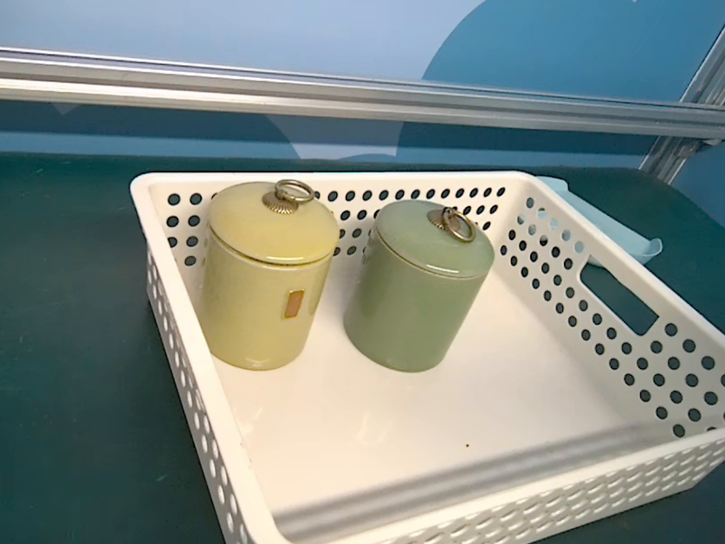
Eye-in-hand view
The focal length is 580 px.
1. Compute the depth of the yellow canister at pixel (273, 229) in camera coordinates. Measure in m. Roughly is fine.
0.33 m
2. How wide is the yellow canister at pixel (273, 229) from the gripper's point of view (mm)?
70 mm
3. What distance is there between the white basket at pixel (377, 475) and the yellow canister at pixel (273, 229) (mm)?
141 mm
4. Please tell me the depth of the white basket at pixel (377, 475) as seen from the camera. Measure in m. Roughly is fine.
0.33 m
